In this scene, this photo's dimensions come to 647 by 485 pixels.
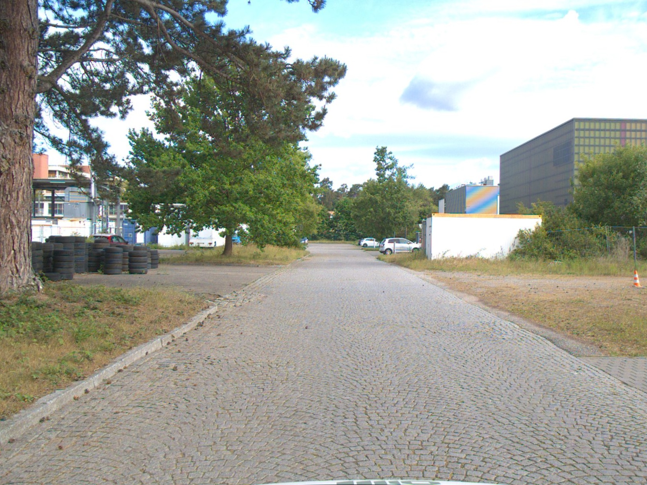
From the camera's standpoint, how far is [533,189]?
59.6m

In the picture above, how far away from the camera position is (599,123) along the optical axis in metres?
49.4

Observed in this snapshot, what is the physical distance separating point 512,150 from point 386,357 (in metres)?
62.1

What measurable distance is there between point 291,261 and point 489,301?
2409cm

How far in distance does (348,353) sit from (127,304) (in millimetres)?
4954

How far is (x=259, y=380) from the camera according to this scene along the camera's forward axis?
7.15 m

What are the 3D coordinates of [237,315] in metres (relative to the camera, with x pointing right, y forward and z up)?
(-1.66, 12.68, -1.35)

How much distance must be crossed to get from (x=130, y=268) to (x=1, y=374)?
68.5ft

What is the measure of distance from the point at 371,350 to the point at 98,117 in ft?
44.5

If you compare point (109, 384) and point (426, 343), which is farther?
point (426, 343)

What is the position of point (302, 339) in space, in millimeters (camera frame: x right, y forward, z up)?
(-310, 9834, -1391)

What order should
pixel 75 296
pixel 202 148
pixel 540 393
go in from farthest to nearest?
1. pixel 202 148
2. pixel 75 296
3. pixel 540 393

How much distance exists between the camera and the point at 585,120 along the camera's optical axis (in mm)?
49421

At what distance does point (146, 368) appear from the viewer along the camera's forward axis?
7928 millimetres

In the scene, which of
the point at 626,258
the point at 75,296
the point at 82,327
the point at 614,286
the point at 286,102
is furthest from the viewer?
the point at 626,258

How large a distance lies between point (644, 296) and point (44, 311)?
1465 centimetres

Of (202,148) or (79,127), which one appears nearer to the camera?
(79,127)

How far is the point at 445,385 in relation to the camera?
6.74 m

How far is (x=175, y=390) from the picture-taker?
6.86 meters

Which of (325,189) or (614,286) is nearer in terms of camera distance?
(614,286)

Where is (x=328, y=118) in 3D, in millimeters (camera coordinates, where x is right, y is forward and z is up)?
(132, 17340, 3151)

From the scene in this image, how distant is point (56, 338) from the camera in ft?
27.2

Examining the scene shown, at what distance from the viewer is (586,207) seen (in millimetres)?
37318
